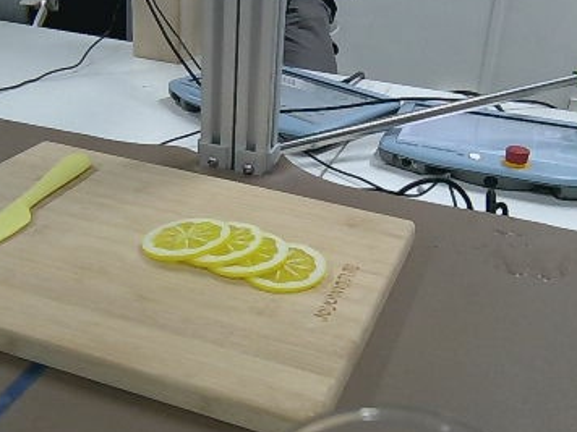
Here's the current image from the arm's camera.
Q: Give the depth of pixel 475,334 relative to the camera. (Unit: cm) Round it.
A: about 47 cm
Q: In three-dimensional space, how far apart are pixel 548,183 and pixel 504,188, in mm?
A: about 52 mm
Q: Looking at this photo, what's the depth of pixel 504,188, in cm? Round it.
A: about 91 cm
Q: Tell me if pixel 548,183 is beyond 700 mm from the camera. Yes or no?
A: yes
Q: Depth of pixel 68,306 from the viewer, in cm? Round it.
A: about 44 cm
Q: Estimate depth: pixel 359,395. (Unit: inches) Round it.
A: about 16 in
